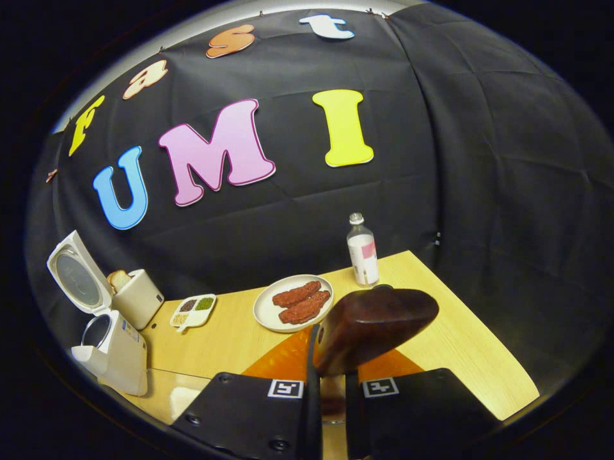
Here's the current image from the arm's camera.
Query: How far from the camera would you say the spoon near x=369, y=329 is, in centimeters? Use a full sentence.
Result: The distance between the lens and the spoon near x=369, y=329 is 5.2 cm.
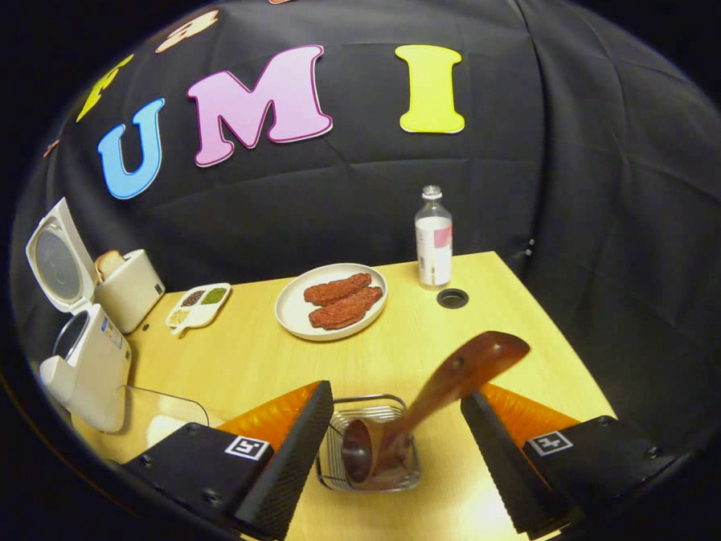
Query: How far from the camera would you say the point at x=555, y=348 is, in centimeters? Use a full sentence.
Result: The distance between the lens and the point at x=555, y=348 is 25.6 cm.
